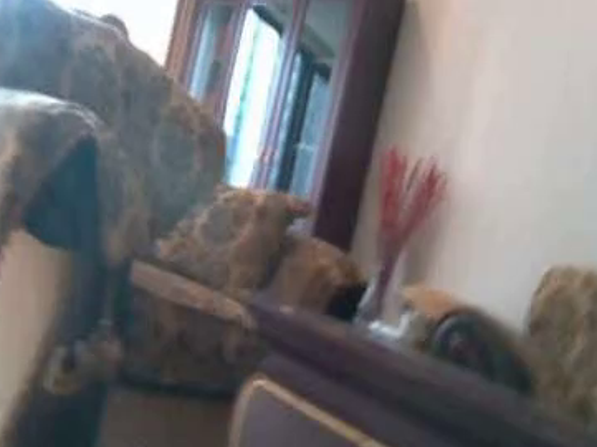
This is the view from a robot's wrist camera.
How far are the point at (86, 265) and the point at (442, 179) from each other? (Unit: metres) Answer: 2.4 m
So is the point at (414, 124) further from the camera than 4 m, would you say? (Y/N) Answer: N
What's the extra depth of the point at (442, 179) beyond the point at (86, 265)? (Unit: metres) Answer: 2.0 m
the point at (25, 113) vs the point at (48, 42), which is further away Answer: The point at (48, 42)
